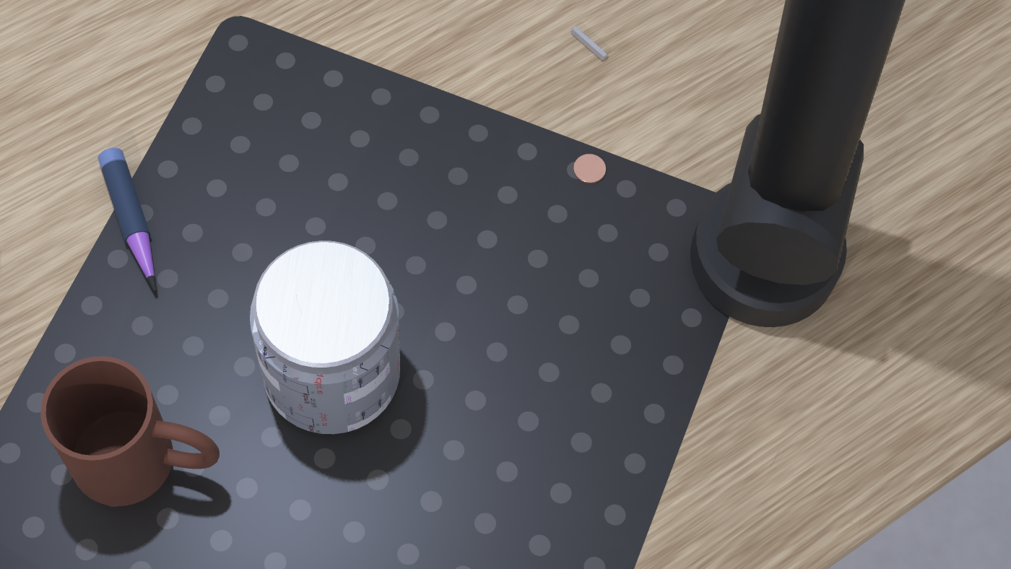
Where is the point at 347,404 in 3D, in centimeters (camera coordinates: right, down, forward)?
(-9.7, 7.4, 103.5)

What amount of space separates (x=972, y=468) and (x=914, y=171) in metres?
0.876

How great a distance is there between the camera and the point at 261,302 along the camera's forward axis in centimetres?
99.5

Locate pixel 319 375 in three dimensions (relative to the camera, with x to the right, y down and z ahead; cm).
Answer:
(-11.0, 5.4, 99.5)

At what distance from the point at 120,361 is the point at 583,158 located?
0.358m

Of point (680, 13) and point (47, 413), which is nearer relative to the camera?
point (47, 413)

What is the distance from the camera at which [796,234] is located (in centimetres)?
101.7

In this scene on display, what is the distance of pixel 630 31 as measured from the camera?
4.011ft

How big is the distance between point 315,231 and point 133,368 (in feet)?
0.628

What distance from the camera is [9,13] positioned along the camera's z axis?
3.950 feet

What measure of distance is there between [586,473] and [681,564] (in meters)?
0.084

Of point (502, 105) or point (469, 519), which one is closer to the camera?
point (469, 519)

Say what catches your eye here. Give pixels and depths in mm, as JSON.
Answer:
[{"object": "mug", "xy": [106, 422], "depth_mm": 1077}, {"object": "coin", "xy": [589, 168], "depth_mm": 1172}]

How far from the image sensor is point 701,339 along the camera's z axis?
44.28 inches

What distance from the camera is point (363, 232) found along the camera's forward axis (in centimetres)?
114.6

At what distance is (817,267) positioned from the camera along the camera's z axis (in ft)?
3.435

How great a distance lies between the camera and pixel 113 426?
1.076 metres

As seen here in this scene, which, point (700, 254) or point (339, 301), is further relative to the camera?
point (700, 254)
